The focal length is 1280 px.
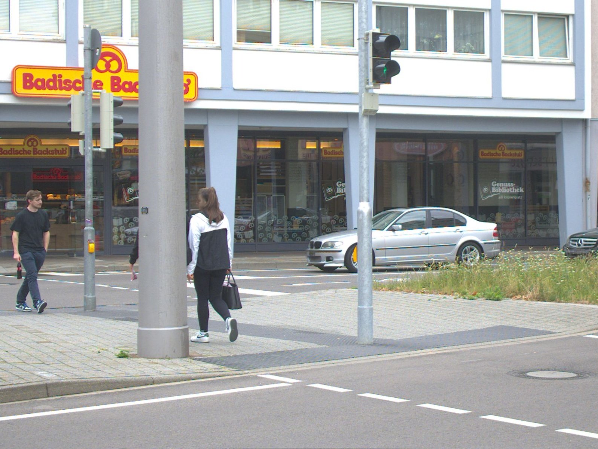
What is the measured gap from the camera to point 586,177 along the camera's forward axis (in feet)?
119

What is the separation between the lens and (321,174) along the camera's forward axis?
143 ft

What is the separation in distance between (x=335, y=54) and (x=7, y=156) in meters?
9.11

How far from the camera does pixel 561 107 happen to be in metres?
35.5

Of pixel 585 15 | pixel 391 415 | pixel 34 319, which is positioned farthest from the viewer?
pixel 585 15

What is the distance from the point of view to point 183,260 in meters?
12.4

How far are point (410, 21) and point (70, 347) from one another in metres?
22.7

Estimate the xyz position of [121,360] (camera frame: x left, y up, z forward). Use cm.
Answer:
(169, -129, 1222)

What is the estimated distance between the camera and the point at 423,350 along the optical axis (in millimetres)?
13379

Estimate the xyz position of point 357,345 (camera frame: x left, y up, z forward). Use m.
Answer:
(-0.62, -1.28, 13.67)

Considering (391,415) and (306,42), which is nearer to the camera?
(391,415)

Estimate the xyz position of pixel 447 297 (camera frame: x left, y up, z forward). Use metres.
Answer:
(-2.19, -1.06, 18.84)

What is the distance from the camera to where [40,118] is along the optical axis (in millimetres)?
30721

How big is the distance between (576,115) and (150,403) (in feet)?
90.6

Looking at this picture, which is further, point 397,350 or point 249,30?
point 249,30

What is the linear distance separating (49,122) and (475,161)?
1294cm

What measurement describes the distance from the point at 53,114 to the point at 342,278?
954 centimetres

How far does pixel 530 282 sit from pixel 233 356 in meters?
6.93

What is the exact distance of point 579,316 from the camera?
51.8ft

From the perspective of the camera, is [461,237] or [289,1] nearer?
[461,237]

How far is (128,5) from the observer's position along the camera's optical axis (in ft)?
102

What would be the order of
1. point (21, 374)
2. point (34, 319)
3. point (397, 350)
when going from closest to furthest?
1. point (21, 374)
2. point (397, 350)
3. point (34, 319)

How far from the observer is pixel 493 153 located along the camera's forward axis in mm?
38608
